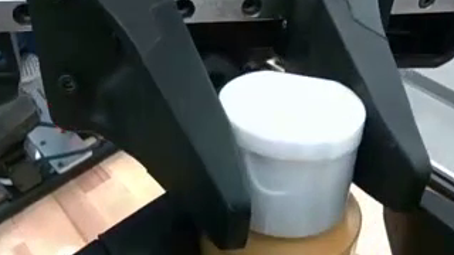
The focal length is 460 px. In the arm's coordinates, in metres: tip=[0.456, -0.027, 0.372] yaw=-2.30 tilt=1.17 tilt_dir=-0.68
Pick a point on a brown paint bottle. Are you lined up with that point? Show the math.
Brown paint bottle: at (284, 228)
Spot straight below the gripper: (304, 202)
Error right in the image ~ -0.004 m
Error up in the image ~ -0.021 m
Image right, in the arm's axes = (cos(yaw), sin(yaw)) = (cos(-2.30), sin(-2.30)) = (-0.666, -0.746)
Image up, in the arm's axes = (-sin(yaw), cos(yaw)) = (0.746, -0.666)
Move = error right * image right + error up * image up = -0.004 * (-0.666, -0.746) + (-0.021) * (0.746, -0.666) = (-0.013, 0.017) m
Target = tip + move = (0.456, -0.027) + (-0.013, 0.017) = (0.443, -0.010) m
Distance to move = sqrt((-0.013)**2 + 0.017**2) = 0.021 m
Lined up (within 0.02 m)? 0.021 >= 0.02, so no
